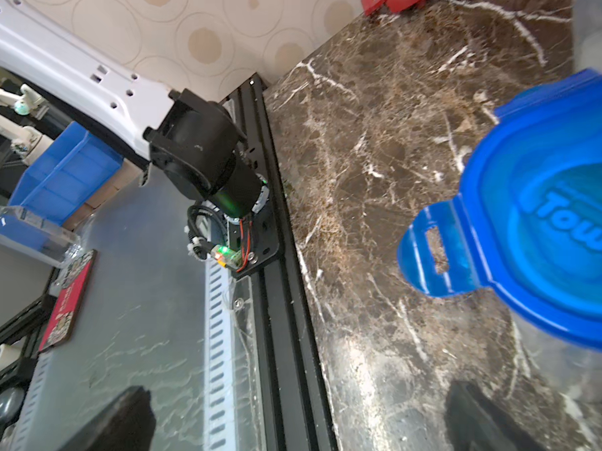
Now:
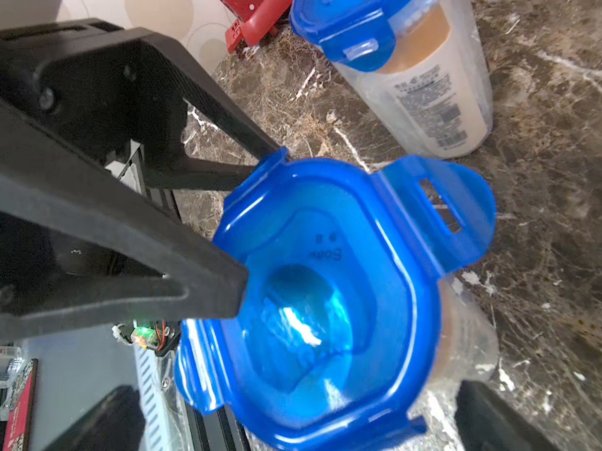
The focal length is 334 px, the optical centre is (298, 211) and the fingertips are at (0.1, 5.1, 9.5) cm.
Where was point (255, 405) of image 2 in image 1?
[530, 290]
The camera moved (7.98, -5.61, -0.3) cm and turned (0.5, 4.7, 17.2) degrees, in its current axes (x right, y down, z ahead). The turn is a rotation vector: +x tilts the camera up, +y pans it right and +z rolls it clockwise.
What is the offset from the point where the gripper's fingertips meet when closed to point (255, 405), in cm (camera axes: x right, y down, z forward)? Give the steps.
In image 1: (530, 290)
Lens distortion: small
Without the rotation = (530, 290) rotated by (-0.5, -4.7, -17.2) degrees = (504, 224)
Parallax in x = 504 − 255 = 249 px
Pixels from centre = 504 − 298 = 206 px
Depth = (focal length × move right − pixels from centre × move ahead) ÷ parallax = (334 × 7.98 − 206 × (-0.3)) ÷ 249 = (2665.32 − (-61.8)) ÷ 249 = 2727.12 ÷ 249 = 11.0 cm
Right of the camera ≈ -1.4 cm
Down from the camera ≈ 6.0 cm
From the fingertips = (right, down, depth) − fingertips = (-1.4, 6.0, 11.0) − (0.1, 5.1, 9.5) = (-1.5, 0.9, 1.5) cm
If I closed now, would that point be between the fingertips? maybe
